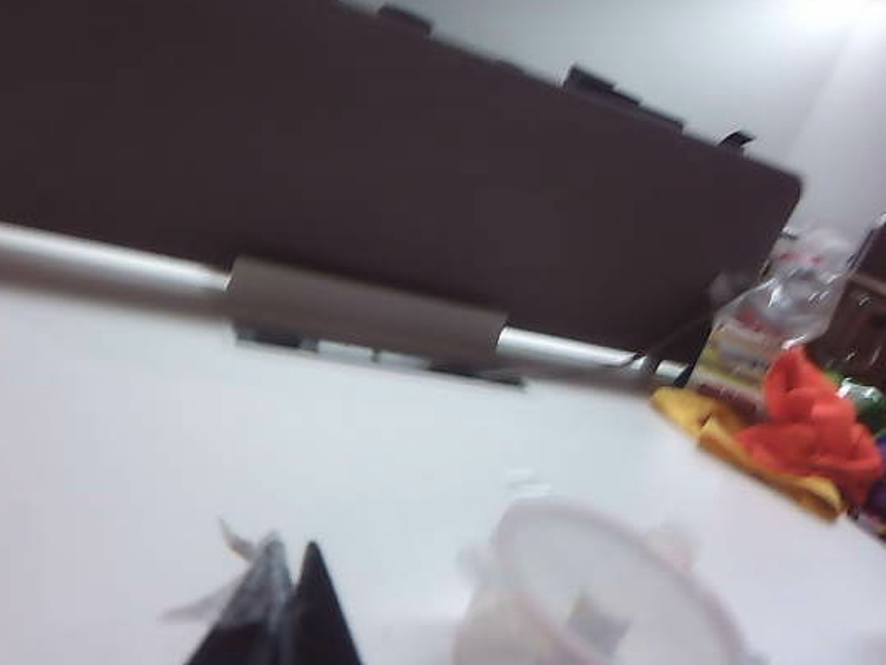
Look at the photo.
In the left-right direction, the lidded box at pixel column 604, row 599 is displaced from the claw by 15.2 cm right.
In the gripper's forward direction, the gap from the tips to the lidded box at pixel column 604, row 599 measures 24.7 cm.
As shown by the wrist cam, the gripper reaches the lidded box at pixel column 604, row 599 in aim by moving down.
